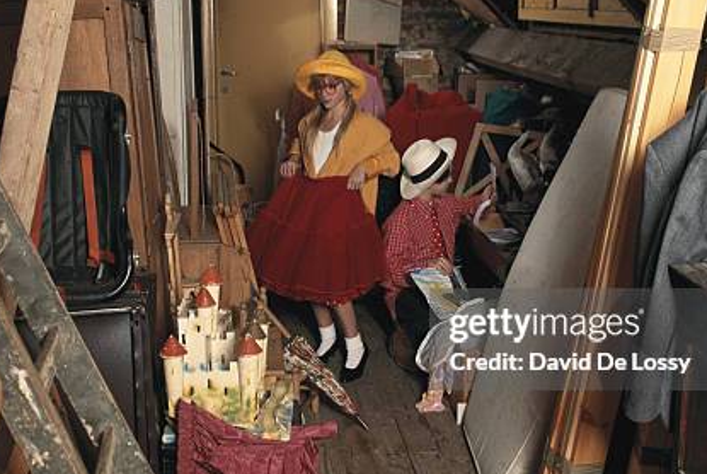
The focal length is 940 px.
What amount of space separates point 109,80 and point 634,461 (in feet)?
6.09

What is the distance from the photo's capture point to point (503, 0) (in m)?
5.49

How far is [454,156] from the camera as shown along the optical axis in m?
4.49

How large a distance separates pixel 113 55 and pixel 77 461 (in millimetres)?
1674

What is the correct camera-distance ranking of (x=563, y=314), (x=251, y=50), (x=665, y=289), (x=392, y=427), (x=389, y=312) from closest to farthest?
(x=665, y=289)
(x=563, y=314)
(x=392, y=427)
(x=389, y=312)
(x=251, y=50)

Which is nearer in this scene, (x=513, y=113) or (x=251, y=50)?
(x=513, y=113)

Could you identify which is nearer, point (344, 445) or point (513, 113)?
point (344, 445)

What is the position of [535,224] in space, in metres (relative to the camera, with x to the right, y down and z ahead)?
(0.63, -0.04, 3.28)

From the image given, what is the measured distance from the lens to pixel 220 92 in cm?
646

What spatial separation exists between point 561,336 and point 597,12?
1697mm

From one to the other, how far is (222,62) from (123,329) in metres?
4.09

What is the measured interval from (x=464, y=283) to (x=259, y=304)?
1252 mm

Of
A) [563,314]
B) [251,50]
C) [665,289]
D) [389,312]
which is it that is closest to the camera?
[665,289]

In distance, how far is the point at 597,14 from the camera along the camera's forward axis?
403 centimetres

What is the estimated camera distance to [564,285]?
306cm

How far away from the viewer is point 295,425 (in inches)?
118

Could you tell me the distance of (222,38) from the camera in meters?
6.35

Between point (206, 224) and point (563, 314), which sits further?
point (206, 224)

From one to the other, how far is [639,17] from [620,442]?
5.47ft

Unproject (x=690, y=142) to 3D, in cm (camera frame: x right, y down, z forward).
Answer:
(78, -22, 218)

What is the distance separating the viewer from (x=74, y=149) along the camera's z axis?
272cm

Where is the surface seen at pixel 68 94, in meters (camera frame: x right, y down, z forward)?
(-0.83, -0.41, 2.71)

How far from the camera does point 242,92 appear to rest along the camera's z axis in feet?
21.3
